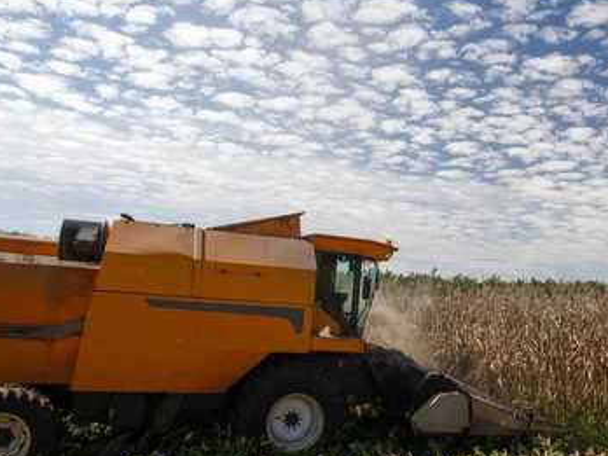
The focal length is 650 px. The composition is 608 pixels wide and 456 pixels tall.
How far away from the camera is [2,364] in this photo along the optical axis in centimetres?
630

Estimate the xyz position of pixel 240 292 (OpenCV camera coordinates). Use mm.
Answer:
(-635, 661, 6717)

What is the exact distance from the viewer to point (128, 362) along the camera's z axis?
649 cm

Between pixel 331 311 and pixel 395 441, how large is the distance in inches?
61.8

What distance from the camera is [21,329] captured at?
6519mm

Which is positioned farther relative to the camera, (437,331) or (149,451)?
(437,331)

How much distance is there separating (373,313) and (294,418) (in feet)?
15.5

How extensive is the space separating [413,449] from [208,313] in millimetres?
2590

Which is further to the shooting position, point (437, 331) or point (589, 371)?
point (437, 331)

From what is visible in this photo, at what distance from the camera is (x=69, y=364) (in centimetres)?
646

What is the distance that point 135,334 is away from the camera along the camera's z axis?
21.2ft

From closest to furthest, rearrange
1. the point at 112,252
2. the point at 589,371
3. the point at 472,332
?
the point at 112,252
the point at 589,371
the point at 472,332

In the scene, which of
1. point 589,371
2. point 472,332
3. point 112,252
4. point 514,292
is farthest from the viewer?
point 514,292

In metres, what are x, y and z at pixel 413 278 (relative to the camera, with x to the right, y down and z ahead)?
(3.74, 1.74, 21.88)

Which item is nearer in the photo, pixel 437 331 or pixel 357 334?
pixel 357 334

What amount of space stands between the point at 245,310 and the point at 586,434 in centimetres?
400

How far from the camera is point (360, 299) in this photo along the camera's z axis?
7.60 meters

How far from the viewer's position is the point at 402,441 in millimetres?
7123

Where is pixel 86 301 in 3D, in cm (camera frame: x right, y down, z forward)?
(-215, 73, 672)

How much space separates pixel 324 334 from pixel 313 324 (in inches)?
6.4

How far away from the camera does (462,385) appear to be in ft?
23.3

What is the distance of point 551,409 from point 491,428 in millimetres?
1983

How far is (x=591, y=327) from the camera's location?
9440 millimetres
